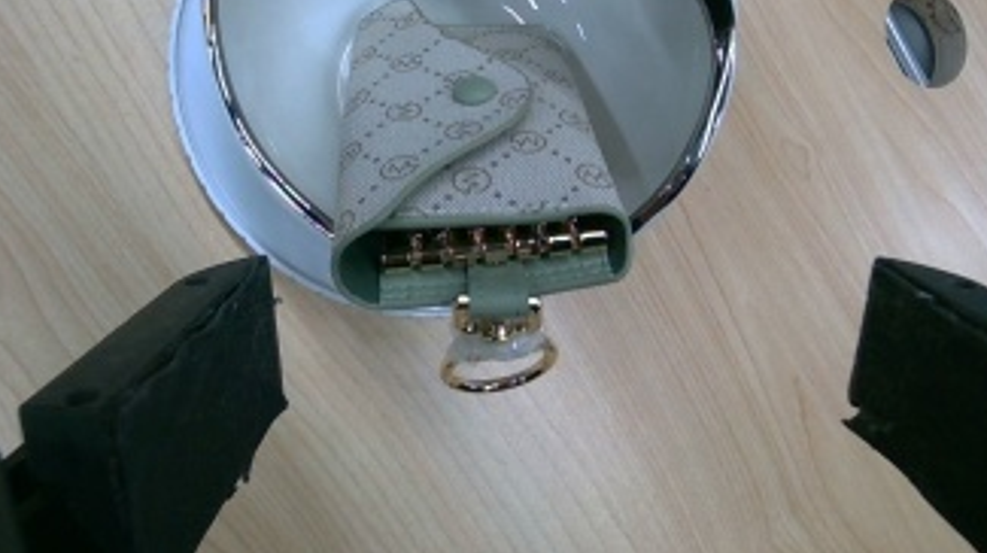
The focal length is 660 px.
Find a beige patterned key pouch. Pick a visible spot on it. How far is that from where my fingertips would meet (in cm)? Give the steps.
Where the fingertips would meet: pixel (561, 281), depth ~ 11.2 cm
Beige patterned key pouch: pixel (481, 217), depth ~ 13.5 cm
Ahead = object depth - fingertip depth = 13.5 - 11.2 = 2.3 cm
Right of the fingertips ~ -1.4 cm
Down from the fingertips ~ -1.2 cm
Total distance = sqrt(ahead**2 + right**2 + down**2) = sqrt(2.3**2 + (-1.4)**2 + (-1.2)**2) = 2.9 cm
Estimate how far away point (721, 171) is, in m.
0.276
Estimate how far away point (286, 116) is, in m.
0.175
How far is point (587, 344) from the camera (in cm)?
25.4
